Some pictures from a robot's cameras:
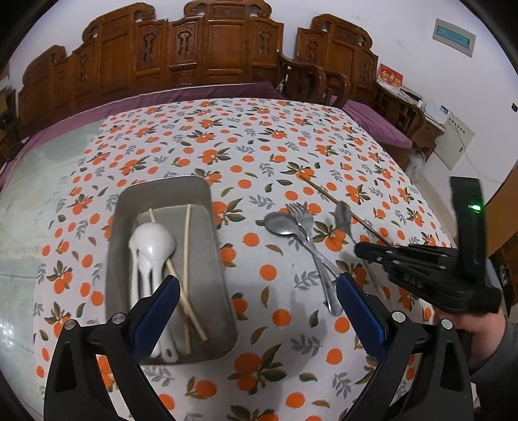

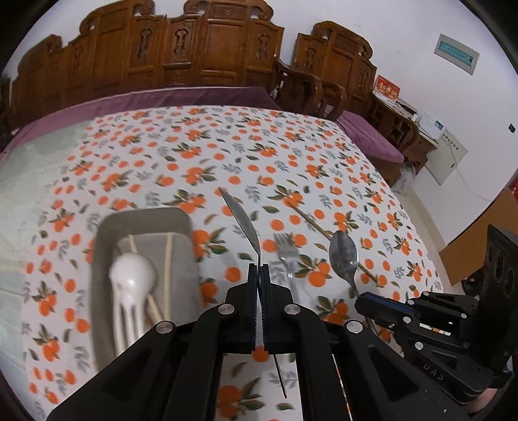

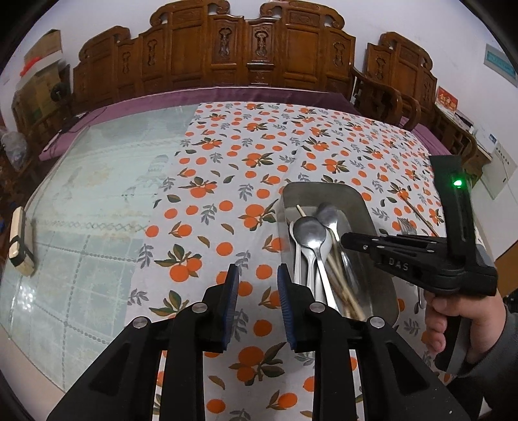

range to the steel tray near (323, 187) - 278 mm
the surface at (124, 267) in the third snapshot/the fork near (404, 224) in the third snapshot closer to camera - the surface at (124, 267) in the third snapshot
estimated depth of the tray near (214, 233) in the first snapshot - 253 mm
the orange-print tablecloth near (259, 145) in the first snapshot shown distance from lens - 391 mm
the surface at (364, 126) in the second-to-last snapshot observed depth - 1058 mm
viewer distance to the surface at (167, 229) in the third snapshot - 277 mm
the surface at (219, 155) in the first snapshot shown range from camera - 355 mm
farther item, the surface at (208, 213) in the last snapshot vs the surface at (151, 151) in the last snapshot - the surface at (151, 151) in the last snapshot
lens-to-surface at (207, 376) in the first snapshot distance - 153 mm
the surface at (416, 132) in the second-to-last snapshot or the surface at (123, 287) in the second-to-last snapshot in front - the surface at (123, 287) in the second-to-last snapshot
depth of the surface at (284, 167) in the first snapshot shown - 360 mm
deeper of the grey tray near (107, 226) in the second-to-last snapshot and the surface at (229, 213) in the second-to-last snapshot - the surface at (229, 213) in the second-to-last snapshot
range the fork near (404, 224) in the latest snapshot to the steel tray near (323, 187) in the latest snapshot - 193 mm
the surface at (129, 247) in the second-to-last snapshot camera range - 228 mm
